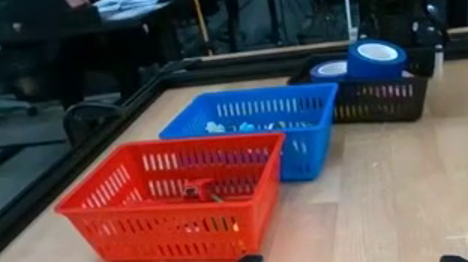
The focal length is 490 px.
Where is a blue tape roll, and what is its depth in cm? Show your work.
Pixel: (375, 57)
Edge pixels: (348, 59), (405, 59)
Size in pixels = 405 − 348 = 57 px
Real size ≈ 6.1 cm
Distance from the camera = focal length × real size ÷ size in pixels = 490 × 6.1 ÷ 57 = 52.4 cm
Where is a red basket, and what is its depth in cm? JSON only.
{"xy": [131, 210], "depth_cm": 33.5}
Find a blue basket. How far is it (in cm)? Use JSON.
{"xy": [297, 105], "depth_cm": 50.9}
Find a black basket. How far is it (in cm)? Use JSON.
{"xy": [371, 99], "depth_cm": 52.0}
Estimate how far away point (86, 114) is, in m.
0.623
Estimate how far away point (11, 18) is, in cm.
206.2
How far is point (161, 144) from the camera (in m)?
0.427
